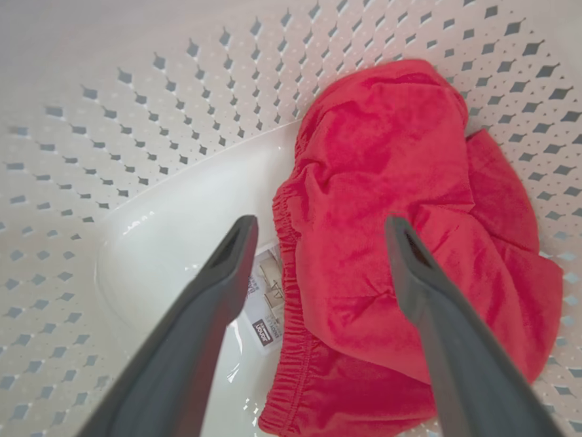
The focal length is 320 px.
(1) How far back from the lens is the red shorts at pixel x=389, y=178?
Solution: 16.6 cm or so.
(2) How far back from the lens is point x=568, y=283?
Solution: 15.6 cm or so.
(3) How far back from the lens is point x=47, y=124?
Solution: 12.0 cm or so.
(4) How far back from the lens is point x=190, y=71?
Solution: 14.0 cm or so.
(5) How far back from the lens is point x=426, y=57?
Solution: 17.1 cm or so.
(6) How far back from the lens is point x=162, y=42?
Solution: 11.8 cm or so.
